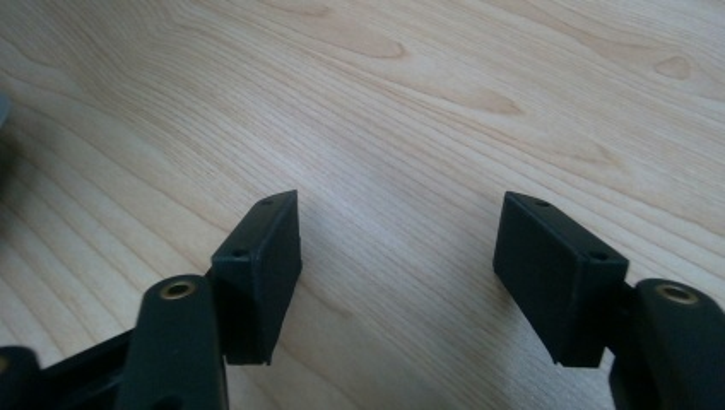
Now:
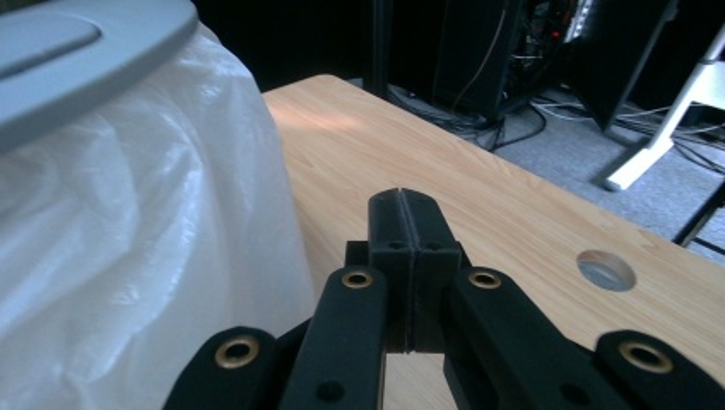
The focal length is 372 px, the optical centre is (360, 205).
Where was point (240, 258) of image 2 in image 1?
out of view
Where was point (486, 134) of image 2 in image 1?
out of view
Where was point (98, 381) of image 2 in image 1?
out of view
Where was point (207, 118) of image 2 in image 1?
out of view
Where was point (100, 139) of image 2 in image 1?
out of view
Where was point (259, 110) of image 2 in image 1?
out of view
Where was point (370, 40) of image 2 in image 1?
out of view
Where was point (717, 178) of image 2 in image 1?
out of view
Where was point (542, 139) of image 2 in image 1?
out of view
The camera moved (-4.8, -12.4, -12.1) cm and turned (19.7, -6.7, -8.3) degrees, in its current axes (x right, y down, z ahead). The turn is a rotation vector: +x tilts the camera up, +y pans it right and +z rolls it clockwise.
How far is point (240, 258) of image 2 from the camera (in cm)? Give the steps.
Match in image 1: out of view, so can't triangulate
Depth by eye ≈ 12.8 cm
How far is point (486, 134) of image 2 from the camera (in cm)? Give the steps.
Match in image 1: out of view, so can't triangulate
Depth by eye ≈ 166.0 cm
